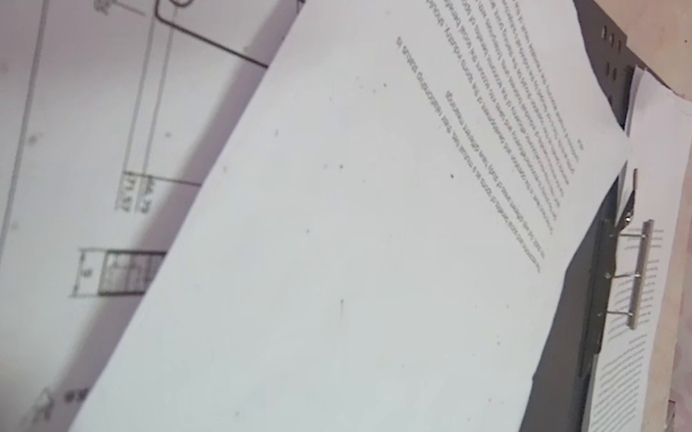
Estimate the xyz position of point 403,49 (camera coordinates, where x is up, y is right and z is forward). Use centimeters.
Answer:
(4.7, 1.8, 16.9)

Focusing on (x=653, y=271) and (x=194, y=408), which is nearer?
(x=194, y=408)

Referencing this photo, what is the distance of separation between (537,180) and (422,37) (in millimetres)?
111

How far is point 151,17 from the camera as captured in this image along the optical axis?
111mm

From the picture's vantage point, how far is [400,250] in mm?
184

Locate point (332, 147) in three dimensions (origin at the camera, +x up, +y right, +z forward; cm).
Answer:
(1.7, -0.3, 15.3)

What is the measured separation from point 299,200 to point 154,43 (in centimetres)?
5.1

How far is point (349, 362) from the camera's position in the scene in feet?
0.566

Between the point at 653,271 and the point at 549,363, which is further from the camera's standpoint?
the point at 653,271

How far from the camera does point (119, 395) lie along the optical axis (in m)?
0.120

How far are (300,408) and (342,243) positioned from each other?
4.3cm

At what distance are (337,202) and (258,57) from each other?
44 millimetres

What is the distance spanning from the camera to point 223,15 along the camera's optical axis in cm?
12.3

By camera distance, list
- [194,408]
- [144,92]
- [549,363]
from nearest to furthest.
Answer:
[144,92], [194,408], [549,363]

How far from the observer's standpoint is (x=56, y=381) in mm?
110

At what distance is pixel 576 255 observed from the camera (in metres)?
0.315

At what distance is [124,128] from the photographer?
111 mm

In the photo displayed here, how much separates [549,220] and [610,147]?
3.64 inches

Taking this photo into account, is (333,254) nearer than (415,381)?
Yes

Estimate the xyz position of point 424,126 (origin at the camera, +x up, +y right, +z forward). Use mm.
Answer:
(27, 26, 183)

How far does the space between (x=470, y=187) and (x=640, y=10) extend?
24.1 cm

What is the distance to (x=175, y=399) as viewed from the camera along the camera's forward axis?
130 millimetres

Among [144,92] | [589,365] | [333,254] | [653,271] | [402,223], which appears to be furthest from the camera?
[653,271]
